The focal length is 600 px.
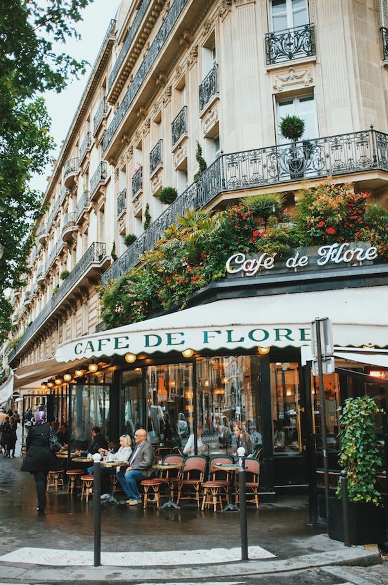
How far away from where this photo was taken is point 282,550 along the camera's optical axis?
730cm

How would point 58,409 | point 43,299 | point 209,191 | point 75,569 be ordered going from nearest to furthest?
point 75,569 → point 209,191 → point 58,409 → point 43,299

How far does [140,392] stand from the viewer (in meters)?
14.4

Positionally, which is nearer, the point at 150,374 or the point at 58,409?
the point at 150,374

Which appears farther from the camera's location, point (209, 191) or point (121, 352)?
point (209, 191)

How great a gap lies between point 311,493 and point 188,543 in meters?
2.04

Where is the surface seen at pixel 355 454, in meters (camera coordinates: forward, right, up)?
(7.61, 2.05, -2.05)

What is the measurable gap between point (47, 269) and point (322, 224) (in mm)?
35263

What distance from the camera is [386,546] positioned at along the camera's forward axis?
7.43 meters

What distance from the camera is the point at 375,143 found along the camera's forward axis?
13438 mm

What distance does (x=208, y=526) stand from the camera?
8.92 meters

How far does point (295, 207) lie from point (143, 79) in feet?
35.4

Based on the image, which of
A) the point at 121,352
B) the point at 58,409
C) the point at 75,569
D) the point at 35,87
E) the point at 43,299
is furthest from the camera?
the point at 43,299

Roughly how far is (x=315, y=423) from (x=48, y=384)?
13.0 meters

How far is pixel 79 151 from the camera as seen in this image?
37312mm

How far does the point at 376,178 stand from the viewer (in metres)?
13.2

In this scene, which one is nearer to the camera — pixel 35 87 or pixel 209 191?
pixel 35 87

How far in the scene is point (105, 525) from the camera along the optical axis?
9.14 metres

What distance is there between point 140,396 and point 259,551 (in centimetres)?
757

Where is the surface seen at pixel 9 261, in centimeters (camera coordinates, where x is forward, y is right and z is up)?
(2252, -695, 117)

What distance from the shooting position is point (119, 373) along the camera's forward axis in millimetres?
15500

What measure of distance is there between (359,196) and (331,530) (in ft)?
24.9

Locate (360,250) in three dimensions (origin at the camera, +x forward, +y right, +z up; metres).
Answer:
(12.74, 3.53, 0.89)
